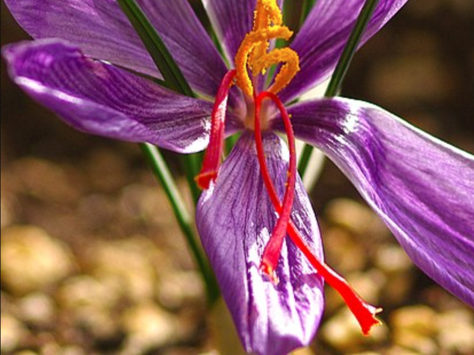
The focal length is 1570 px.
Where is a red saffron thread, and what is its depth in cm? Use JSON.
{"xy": [293, 233], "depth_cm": 17.0}
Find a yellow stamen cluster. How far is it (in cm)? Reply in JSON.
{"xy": [260, 48], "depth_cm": 18.4}
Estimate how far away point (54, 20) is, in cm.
17.5
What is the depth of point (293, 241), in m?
0.171
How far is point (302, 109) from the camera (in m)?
0.189
